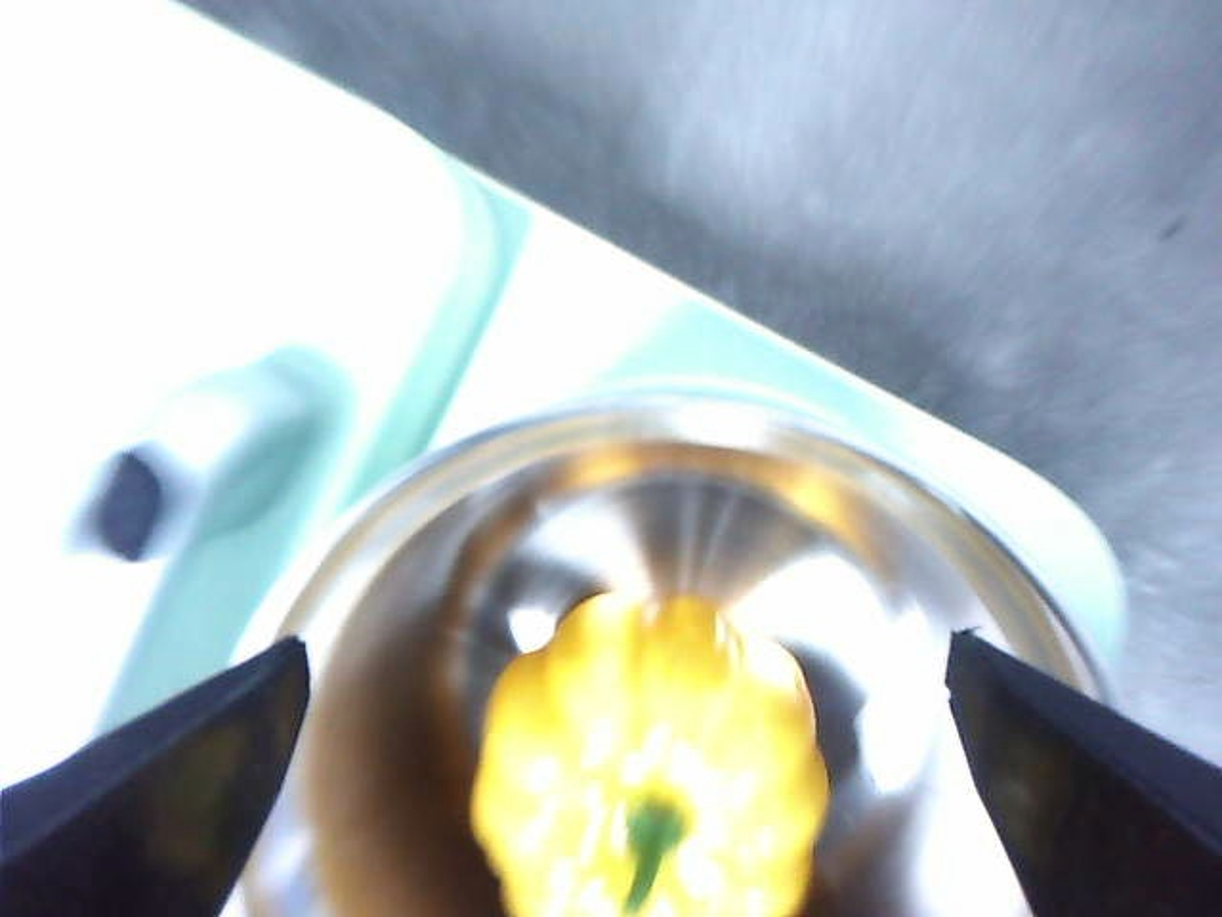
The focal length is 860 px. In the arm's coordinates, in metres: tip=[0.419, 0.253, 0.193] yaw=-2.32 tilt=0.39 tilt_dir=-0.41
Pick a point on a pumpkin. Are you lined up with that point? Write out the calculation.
Pumpkin: at (652, 763)
Going straight down, the gripper lands at: (669, 593)
Error right in the image ≈ -0.003 m
Error up in the image ≈ -0.032 m
Image right, in the arm's axes = (cos(yaw), sin(yaw)) = (cos(-2.32), sin(-2.32)) = (-0.681, -0.732)
Image up, in the arm's axes = (-sin(yaw), cos(yaw)) = (0.732, -0.681)
Move = error right · image right + error up · image up = -0.003 · (-0.681, -0.732) + (-0.032) · (0.732, -0.681) = (-0.021, 0.024) m
Target = tip + move = (0.419, 0.253) + (-0.021, 0.024) = (0.398, 0.277) m
Length of the move = √((-0.021)² + 0.024²) = 0.032 m
Lined up (within 0.02 m)? 0.032 ≥ 0.02, so no
